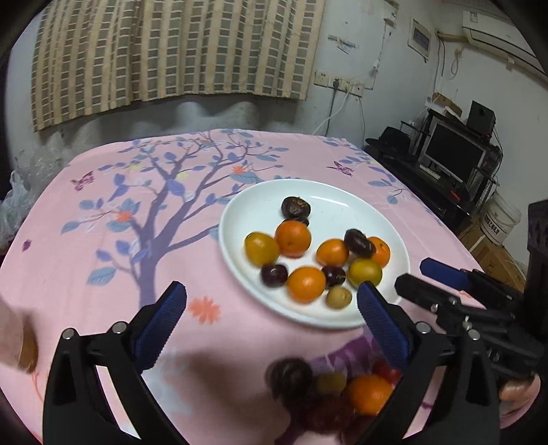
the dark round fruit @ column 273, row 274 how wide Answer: Approximately 0.027 m.
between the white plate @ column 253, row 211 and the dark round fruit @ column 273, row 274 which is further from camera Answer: The white plate.
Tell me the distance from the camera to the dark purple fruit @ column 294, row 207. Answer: Approximately 0.295 m.
